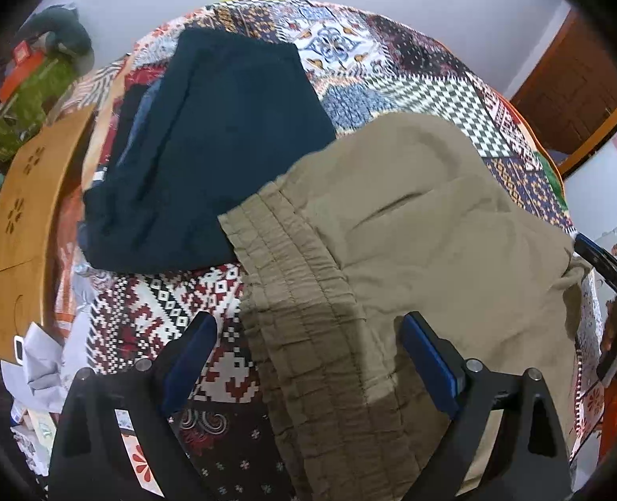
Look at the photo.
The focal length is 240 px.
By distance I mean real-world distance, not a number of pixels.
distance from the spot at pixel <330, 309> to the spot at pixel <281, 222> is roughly 65 mm
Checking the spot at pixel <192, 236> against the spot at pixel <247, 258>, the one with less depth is the spot at pixel <247, 258>.
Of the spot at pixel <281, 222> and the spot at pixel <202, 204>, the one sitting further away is the spot at pixel <202, 204>.
